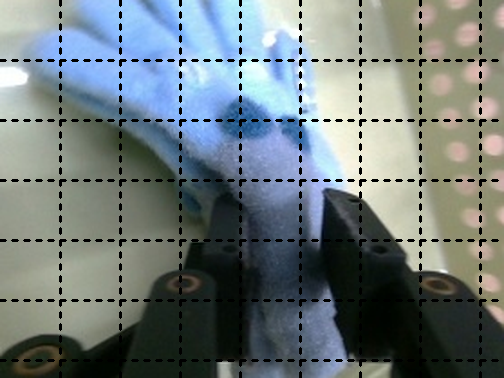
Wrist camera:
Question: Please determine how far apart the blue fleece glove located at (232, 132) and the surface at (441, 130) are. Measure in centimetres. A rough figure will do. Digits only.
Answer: 12

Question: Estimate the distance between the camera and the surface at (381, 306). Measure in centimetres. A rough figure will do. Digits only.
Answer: 7

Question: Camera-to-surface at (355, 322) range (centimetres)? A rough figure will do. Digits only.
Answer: 7

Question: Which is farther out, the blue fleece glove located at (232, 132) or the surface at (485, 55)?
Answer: surface at (485, 55)

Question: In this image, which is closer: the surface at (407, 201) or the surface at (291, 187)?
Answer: surface at (291, 187)

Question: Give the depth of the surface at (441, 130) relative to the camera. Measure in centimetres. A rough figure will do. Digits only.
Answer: 17

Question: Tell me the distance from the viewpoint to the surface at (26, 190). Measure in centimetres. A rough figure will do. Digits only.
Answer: 12

